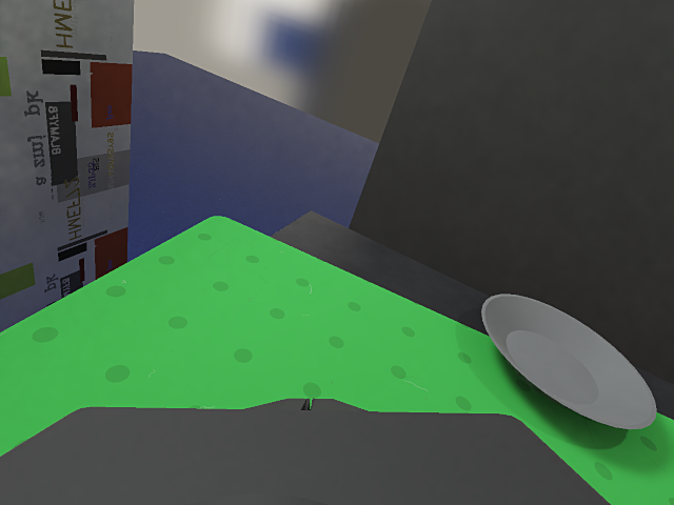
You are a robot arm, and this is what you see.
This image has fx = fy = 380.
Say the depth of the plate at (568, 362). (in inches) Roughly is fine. about 13 inches
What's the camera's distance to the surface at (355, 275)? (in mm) about 354 millimeters
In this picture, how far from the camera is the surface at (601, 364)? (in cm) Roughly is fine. about 33 centimeters
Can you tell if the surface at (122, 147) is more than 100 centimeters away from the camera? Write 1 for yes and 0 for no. 0
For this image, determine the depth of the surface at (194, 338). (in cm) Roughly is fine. about 24 centimeters
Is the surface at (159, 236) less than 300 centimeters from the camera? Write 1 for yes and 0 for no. 1
